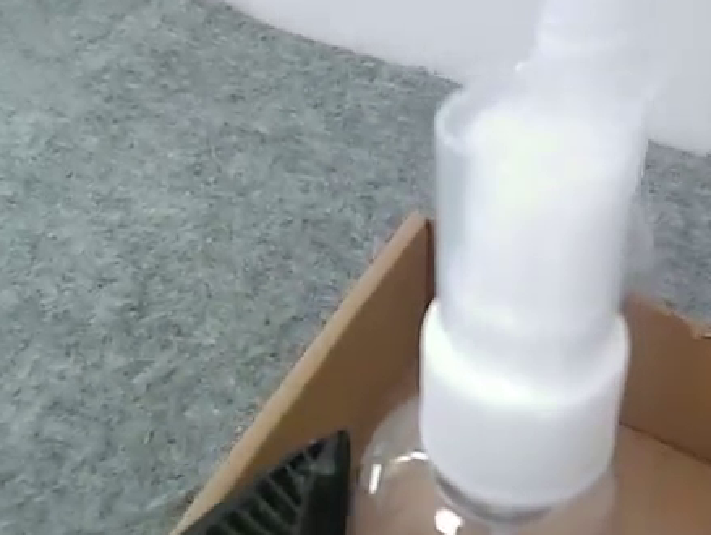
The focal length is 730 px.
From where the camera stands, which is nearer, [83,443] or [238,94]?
[83,443]

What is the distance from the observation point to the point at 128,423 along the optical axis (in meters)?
0.230

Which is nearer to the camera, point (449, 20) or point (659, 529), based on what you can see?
point (659, 529)

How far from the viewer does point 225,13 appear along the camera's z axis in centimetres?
35.6

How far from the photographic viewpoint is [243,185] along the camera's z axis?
0.293 metres

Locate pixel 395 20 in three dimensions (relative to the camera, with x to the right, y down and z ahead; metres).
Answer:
(0.018, -0.110, 0.332)

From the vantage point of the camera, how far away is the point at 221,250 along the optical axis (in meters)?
0.272

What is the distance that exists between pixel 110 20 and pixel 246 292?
0.181 meters

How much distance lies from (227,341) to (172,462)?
0.145ft

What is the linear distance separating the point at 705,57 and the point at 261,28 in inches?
7.56

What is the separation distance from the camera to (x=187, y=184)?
29.4 cm

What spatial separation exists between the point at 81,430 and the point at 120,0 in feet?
0.749

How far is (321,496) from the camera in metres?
0.114

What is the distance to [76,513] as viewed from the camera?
0.213m

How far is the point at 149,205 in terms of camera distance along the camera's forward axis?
28.7 centimetres

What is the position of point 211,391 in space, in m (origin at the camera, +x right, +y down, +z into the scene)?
(-0.046, 0.040, 0.236)
